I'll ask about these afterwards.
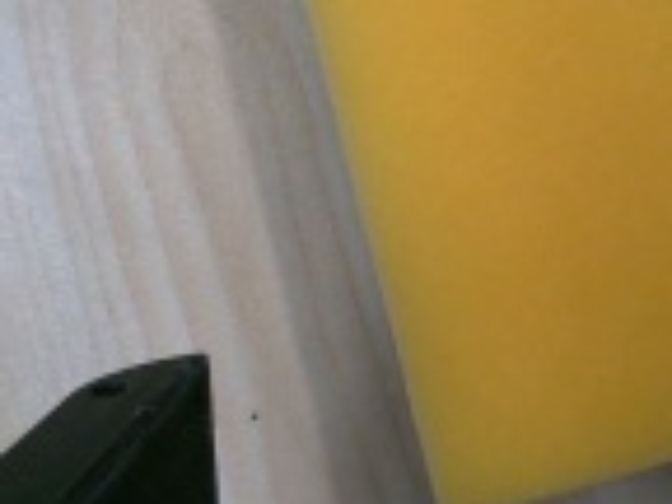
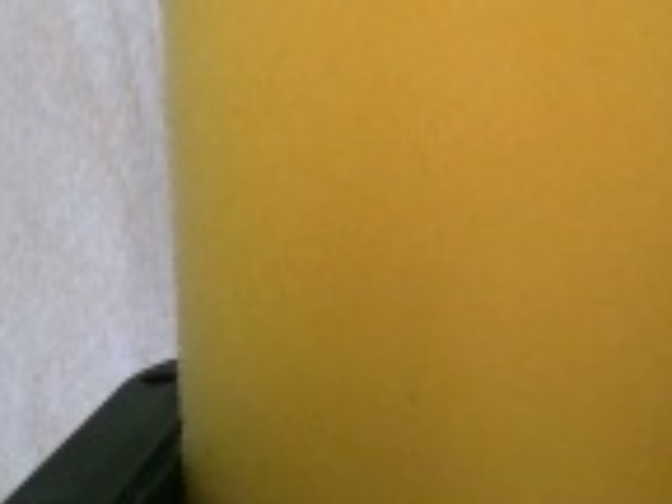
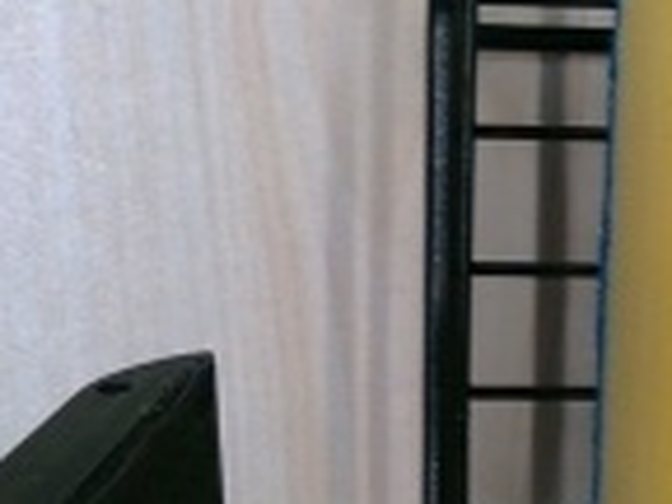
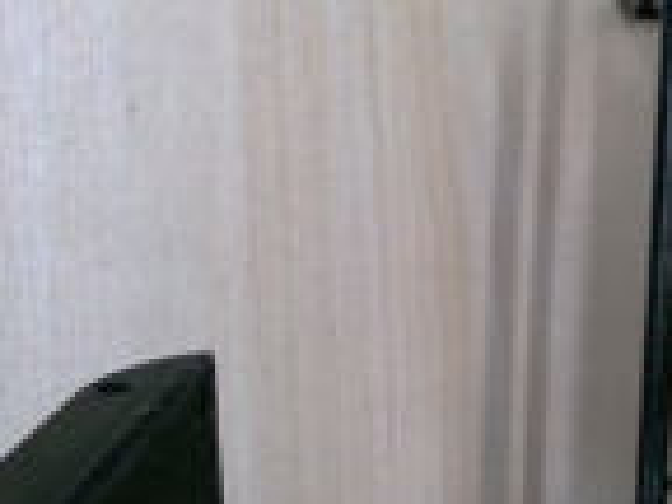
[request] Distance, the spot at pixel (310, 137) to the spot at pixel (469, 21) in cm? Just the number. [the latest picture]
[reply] 3.2
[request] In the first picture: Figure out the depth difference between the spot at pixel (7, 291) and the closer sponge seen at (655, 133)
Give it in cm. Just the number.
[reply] 4.0
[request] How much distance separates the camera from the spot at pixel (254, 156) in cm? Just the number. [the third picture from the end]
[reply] 7.1
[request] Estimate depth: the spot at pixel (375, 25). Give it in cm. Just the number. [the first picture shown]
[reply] 12.3
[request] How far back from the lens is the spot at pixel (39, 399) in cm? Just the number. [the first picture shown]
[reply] 15.1
